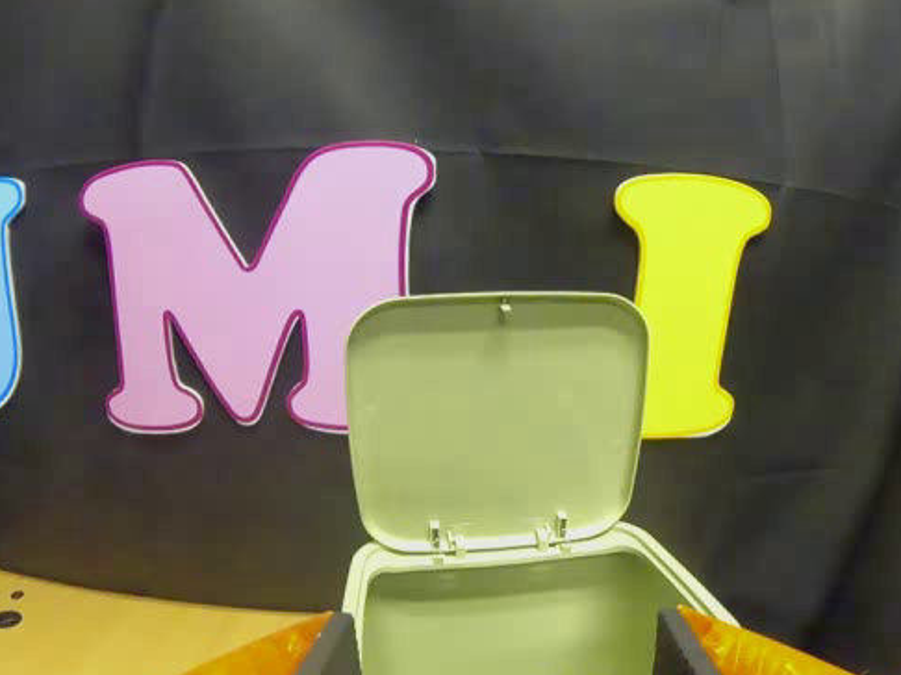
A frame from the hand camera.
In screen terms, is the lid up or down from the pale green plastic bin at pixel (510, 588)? Up
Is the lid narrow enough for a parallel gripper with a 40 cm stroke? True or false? True
